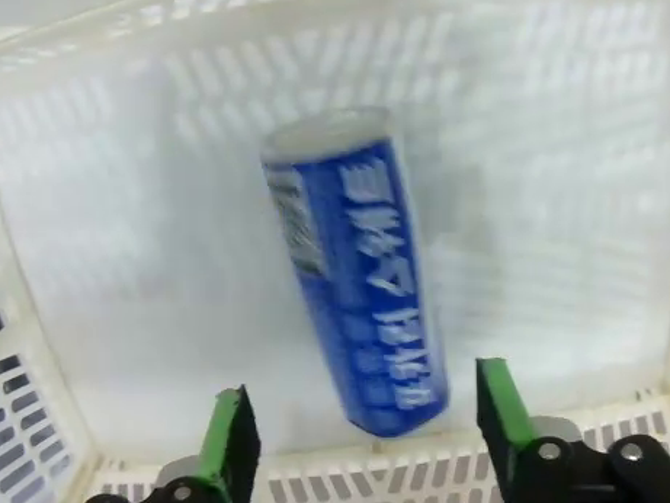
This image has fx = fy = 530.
**Question:** For this image, is the point at (111, 188) less than 40 cm away from the camera? Yes or no?
**Answer:** Yes

**Question:** How far back from the lens is the point at (163, 346)?
**Answer:** Maybe 26.7 cm.

**Question:** From the camera, how far is the point at (564, 13)?
**Answer:** Roughly 20.0 cm from the viewpoint.

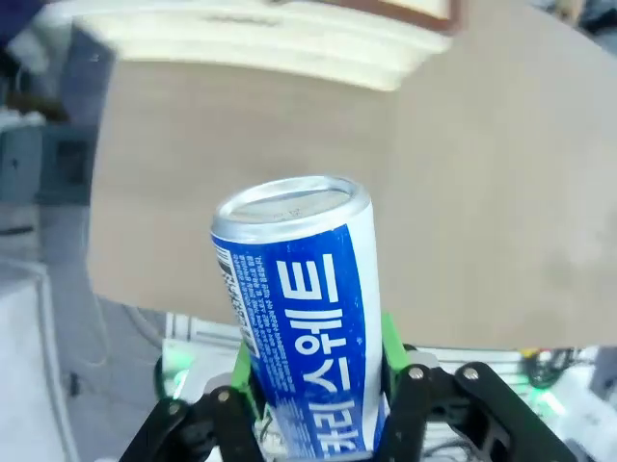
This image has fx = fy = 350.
**Question:** For this image, is the point at (184, 207) less than 23 cm away from the camera? Yes or no?
**Answer:** No

**Question:** How far back from the lens is the blue can at pixel (309, 309)?
**Answer:** Maybe 10.2 cm.

**Question:** From the camera, how far is the point at (333, 188)?
**Answer:** Roughly 10.9 cm from the viewpoint.

